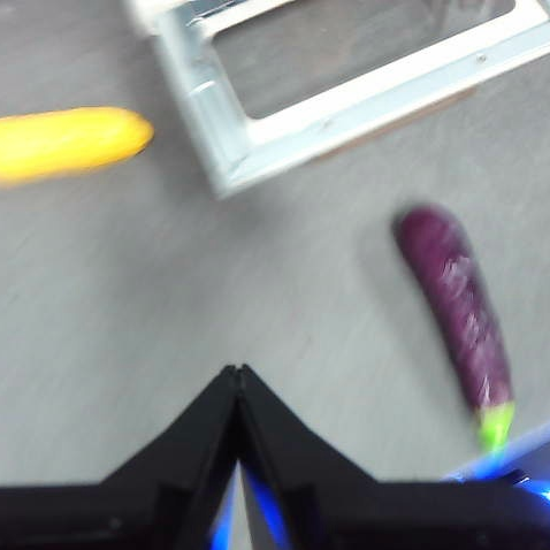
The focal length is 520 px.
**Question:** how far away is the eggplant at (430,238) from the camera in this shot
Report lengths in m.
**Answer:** 0.372 m

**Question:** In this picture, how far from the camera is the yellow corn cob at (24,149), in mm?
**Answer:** 415 mm

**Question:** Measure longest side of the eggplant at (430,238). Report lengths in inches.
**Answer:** 6.4 in

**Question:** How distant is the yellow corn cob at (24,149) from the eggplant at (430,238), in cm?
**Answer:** 31.7 cm

